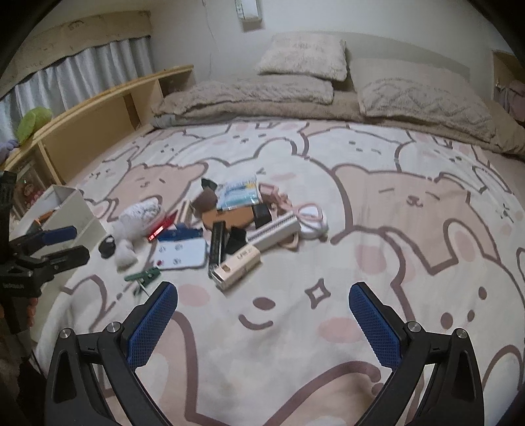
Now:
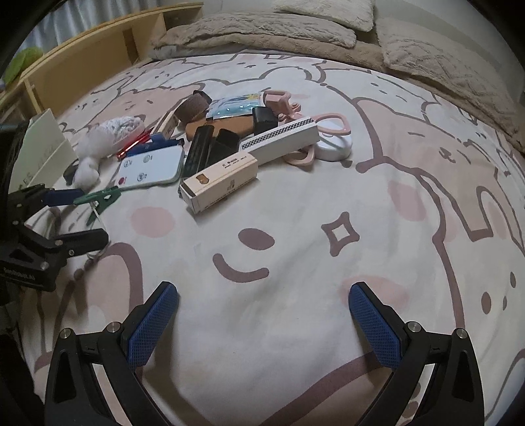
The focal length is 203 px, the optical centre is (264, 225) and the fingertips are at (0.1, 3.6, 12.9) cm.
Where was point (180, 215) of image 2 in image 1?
[212, 290]
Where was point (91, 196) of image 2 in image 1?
[137, 275]
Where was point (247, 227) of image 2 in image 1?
[258, 296]
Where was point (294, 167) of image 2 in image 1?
[285, 249]
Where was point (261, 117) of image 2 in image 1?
[259, 213]
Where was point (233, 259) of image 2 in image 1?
[251, 317]
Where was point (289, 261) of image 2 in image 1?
[285, 314]
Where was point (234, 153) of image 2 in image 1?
[243, 245]
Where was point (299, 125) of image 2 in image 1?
[285, 221]
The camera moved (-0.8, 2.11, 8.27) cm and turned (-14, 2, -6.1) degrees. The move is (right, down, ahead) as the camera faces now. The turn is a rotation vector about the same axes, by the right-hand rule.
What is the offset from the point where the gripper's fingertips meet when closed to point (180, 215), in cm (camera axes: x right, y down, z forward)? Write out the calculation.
Same point in image 1: (212, 290)
Lens distortion: small
With the camera's turn undone = (212, 290) rotated by (14, -2, 6.1) degrees = (203, 233)
Disparity in x = 203 - 180 = 23 px
Pixels from centre = 203 - 264 = -61 px
Depth = (focal length × move right - pixels from centre × move ahead) / disparity = (203 × (-0.8) - (-61) × 8.27) / 23 = (-162.4 - (-504.47)) / 23 = 342.07 / 23 = 14.9 cm
Right of the camera ≈ -6.6 cm
Down from the camera ≈ -0.8 cm
From the fingertips = (right, down, depth) - fingertips = (-6.6, -0.8, 14.9) - (0.1, 3.6, 12.9) = (-6.7, -4.4, 2.0) cm
Between the fingers? no
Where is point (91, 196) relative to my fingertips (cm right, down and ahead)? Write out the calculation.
Same point in image 1: (137, 275)
Lens distortion: too large to triangulate
Estimated depth ≈ 14.4 cm
Right of the camera ≈ -17.1 cm
Down from the camera ≈ -2.9 cm
From the fingertips = (right, down, depth) - fingertips = (-17.1, -2.9, 14.4) - (0.1, 3.6, 12.9) = (-17.2, -6.5, 1.5) cm
Between the fingers? no
